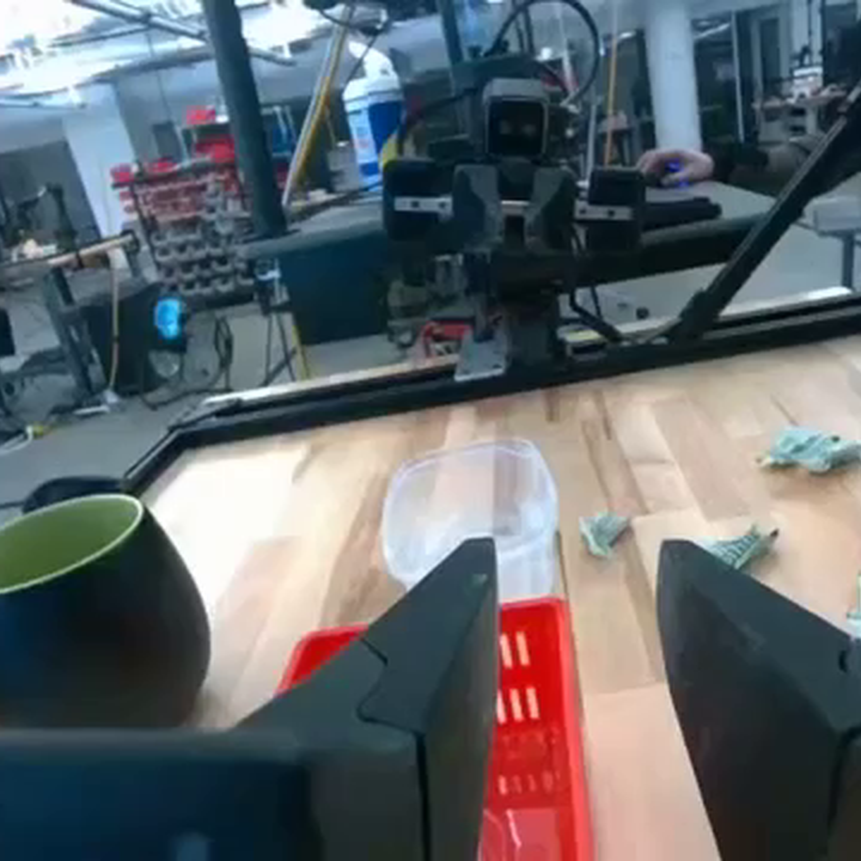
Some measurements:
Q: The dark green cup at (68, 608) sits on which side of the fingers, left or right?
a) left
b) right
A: a
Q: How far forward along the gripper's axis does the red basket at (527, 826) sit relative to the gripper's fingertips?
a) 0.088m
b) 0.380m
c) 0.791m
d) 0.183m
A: a
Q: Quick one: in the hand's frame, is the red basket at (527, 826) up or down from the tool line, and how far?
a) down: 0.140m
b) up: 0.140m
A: a
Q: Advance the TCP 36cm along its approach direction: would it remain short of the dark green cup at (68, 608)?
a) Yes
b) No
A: b
